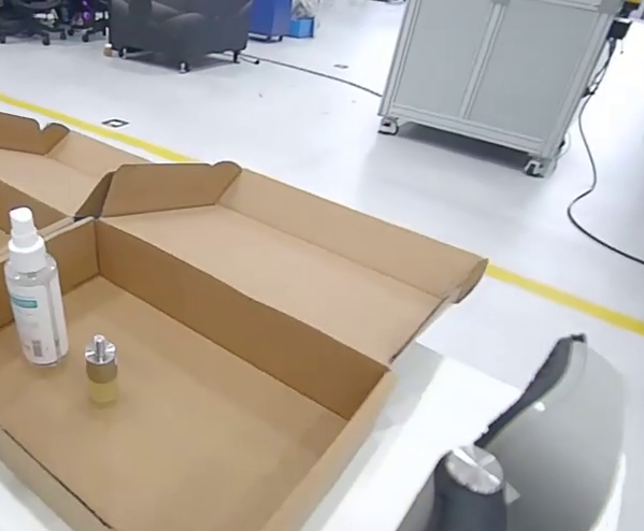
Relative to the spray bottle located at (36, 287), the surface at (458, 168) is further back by 2.29m.
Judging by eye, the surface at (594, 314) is 1.79m from the camera.
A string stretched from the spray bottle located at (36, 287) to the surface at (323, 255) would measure 0.32m.
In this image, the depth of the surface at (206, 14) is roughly 3.31m.
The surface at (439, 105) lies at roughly 2.66m from the camera.
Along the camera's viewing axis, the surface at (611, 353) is 1.64m out.
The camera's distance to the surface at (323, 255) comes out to 0.59m.
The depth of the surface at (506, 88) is 2.52m.
